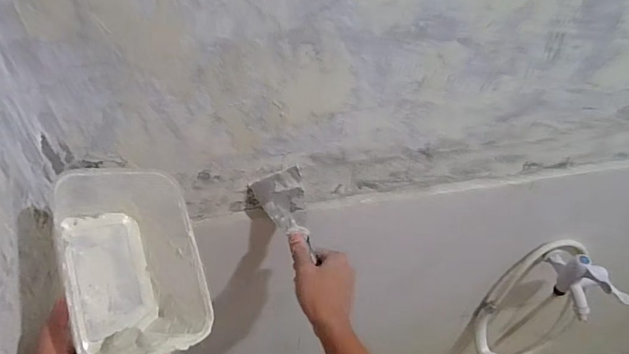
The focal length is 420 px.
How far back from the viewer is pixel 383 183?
0.649 m

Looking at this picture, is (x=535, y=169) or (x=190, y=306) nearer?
(x=190, y=306)

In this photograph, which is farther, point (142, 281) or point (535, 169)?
point (535, 169)

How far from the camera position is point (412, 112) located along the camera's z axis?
1.852 feet

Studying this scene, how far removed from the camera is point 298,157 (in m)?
0.576

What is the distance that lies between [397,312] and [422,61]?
2.612 feet

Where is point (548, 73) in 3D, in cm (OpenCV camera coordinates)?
(32.1, -14.2, 56.7)

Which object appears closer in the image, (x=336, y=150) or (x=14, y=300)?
(x=14, y=300)

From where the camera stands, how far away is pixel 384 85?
1.717 ft

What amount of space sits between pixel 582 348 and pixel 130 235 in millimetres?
1500

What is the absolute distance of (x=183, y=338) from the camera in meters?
0.373

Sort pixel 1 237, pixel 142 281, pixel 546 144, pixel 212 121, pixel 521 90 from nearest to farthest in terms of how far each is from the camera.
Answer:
pixel 1 237, pixel 142 281, pixel 212 121, pixel 521 90, pixel 546 144

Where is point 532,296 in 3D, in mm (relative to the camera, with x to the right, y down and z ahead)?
(504, 277, 968)

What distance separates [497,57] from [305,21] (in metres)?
0.258

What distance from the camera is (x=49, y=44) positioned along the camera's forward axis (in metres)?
0.399

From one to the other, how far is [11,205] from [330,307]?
14.06 inches

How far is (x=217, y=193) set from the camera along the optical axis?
0.584 meters

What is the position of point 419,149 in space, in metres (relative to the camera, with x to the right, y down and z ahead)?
(0.155, -0.041, 0.614)

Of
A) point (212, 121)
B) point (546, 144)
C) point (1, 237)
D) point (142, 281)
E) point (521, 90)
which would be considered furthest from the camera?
point (546, 144)

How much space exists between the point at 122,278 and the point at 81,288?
3.9cm

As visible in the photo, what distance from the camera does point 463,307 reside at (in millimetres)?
1006

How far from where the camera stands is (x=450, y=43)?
504 mm

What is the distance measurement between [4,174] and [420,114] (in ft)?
1.565
